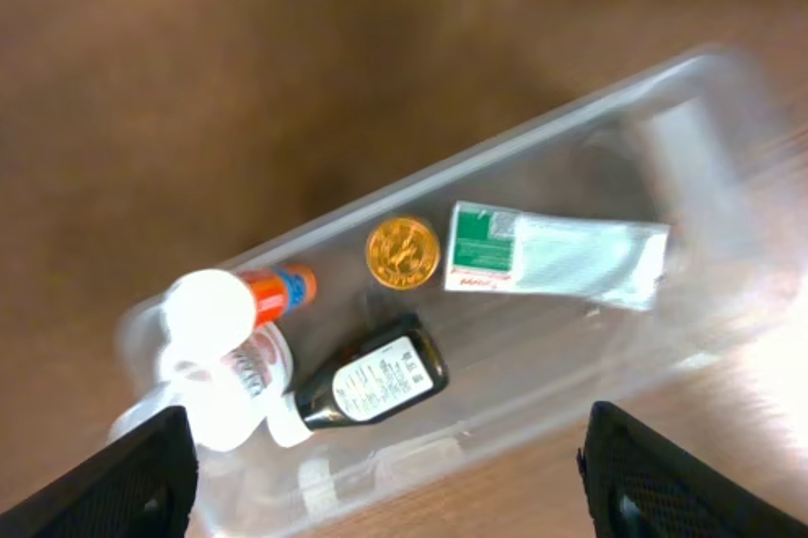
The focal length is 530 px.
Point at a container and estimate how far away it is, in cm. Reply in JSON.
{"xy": [665, 154], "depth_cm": 33.0}
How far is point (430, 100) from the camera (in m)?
0.334
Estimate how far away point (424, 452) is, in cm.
34.7
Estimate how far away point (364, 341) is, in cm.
32.5
